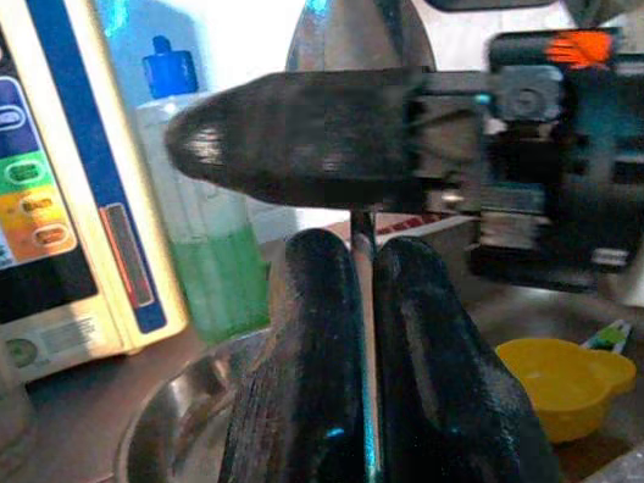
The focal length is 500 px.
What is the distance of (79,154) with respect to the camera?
288mm

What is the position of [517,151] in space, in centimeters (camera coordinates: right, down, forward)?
(3.7, -1.7, 9.2)

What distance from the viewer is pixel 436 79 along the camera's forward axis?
0.100m

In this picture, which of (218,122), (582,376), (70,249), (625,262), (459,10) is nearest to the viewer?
(625,262)

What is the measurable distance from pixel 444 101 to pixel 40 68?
0.846ft

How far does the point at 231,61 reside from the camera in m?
0.496

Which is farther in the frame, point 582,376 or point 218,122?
point 582,376

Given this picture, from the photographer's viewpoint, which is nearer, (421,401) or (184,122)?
(421,401)

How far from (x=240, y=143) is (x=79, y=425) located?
0.256m

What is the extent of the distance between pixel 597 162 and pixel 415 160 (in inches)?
1.28

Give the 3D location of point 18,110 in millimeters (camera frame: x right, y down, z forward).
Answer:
(-165, -72, 270)

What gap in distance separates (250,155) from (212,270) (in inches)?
9.32

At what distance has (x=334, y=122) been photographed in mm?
105

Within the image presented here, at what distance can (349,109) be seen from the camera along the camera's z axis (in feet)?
0.340

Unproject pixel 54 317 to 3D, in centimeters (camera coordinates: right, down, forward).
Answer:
(-16.4, 4.7, 30.4)

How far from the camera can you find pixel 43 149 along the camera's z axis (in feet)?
0.916

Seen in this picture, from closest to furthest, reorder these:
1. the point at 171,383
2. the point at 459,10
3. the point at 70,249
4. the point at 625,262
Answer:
the point at 625,262
the point at 171,383
the point at 70,249
the point at 459,10

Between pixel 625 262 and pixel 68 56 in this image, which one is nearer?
pixel 625 262

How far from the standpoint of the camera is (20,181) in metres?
0.278

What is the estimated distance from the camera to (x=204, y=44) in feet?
1.577

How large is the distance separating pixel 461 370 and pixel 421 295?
0.62 inches

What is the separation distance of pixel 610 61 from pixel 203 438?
237 millimetres

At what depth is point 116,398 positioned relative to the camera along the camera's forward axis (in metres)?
0.311
